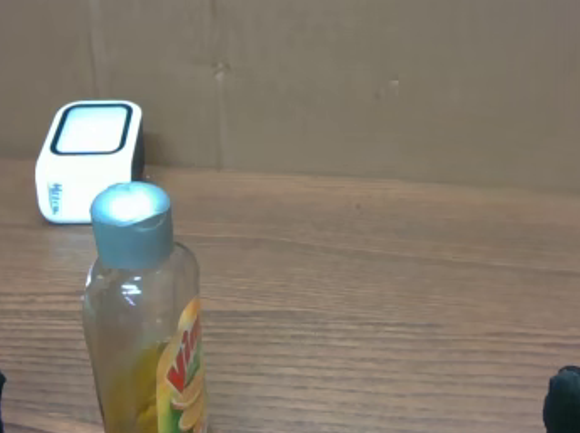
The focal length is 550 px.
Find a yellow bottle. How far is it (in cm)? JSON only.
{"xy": [140, 304], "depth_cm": 21.5}
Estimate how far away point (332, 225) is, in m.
0.526
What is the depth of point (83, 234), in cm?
50.9
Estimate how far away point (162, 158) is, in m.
0.662
